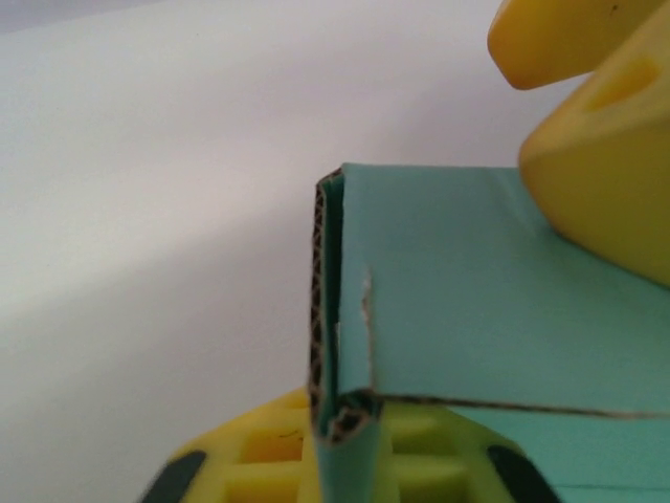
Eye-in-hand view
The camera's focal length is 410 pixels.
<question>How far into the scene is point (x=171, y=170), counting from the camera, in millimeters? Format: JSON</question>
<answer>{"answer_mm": 210}</answer>
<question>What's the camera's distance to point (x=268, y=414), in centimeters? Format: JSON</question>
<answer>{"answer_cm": 7.5}</answer>
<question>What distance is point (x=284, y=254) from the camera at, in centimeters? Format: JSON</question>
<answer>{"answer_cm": 17.6}</answer>
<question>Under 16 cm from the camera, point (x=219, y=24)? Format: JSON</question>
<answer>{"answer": false}</answer>
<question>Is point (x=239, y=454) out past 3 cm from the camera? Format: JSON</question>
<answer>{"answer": true}</answer>
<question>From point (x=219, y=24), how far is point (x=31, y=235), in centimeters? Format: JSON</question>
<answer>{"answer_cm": 23.1}</answer>
